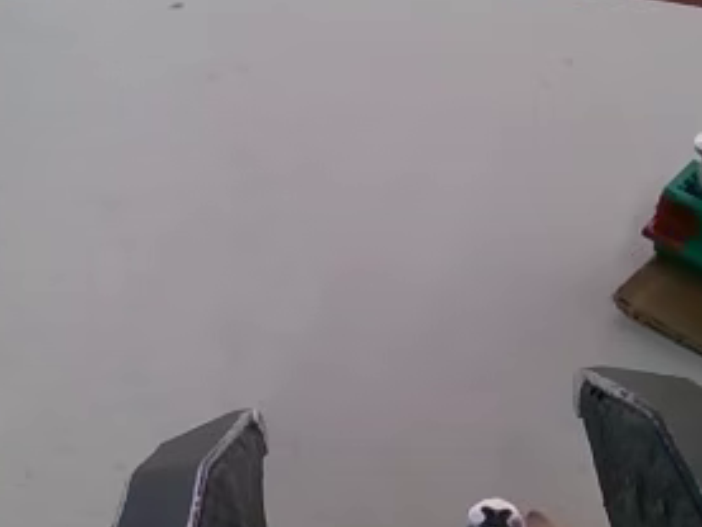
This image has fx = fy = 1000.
Given the spot at (46, 343) and the spot at (231, 459), return the one closer to the camera. -> the spot at (231, 459)
How far is the spot at (24, 424) located from the spot at (46, 343)? -> about 0.6in
At what distance from the camera does the spot at (551, 290) appear? -> about 6.5in
Could you estimate how far the spot at (467, 502) is from the camera? -> about 5.4in
Measure the spot at (467, 502) to the spot at (619, 525), straight line. -> about 1.9in
Not the pixel distance, the real one: how far is the spot at (231, 459) from the spot at (551, 290)? -> about 3.6in
